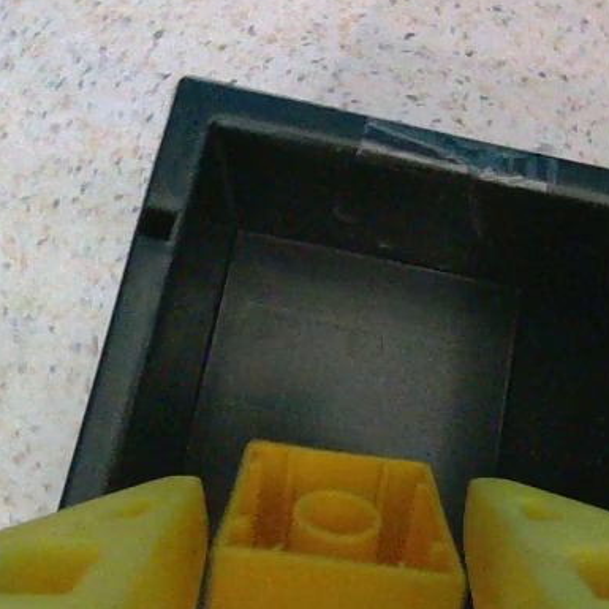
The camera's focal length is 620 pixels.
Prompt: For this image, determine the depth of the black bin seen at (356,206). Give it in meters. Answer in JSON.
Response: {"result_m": 0.164}

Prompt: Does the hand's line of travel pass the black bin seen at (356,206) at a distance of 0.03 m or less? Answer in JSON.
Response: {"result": true}

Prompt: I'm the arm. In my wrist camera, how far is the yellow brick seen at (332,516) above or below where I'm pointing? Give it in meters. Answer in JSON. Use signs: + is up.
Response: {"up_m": -0.005}

